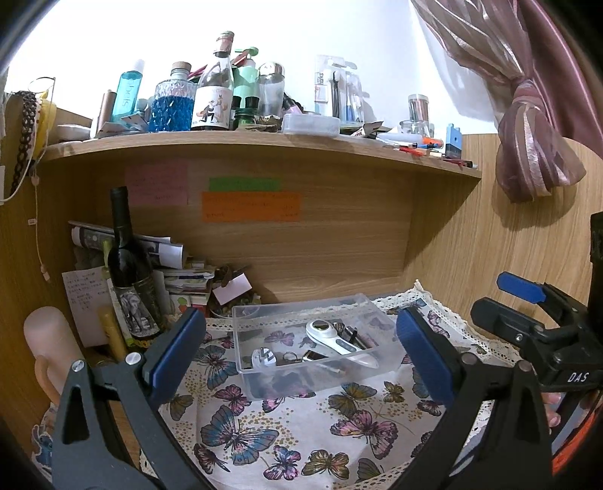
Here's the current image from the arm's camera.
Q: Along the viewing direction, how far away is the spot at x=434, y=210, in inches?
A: 19.7 inches.
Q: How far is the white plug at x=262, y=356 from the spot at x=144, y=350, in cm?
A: 19.5 centimeters.
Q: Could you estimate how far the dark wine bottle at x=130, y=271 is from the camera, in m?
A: 0.252 meters.
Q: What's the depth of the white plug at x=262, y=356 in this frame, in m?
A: 0.324 meters.
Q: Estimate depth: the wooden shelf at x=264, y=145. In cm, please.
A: 24.6 centimeters.
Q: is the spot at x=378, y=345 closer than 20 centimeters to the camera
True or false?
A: False.
